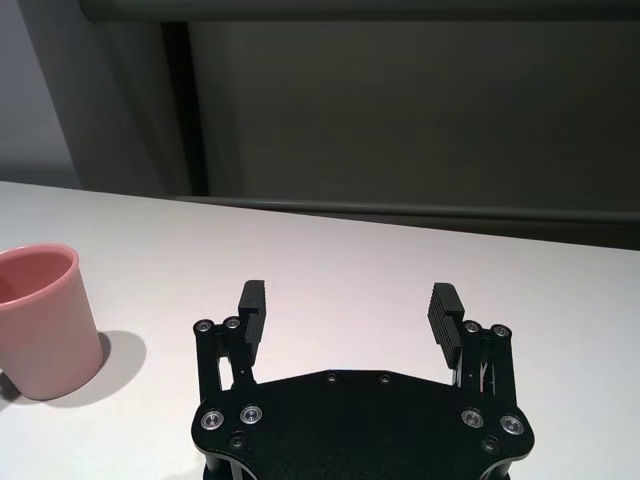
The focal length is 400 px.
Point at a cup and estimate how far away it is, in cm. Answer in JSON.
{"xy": [40, 320], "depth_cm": 22.7}
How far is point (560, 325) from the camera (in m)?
0.32
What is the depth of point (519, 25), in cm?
74.4
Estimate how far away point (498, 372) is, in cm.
13.3
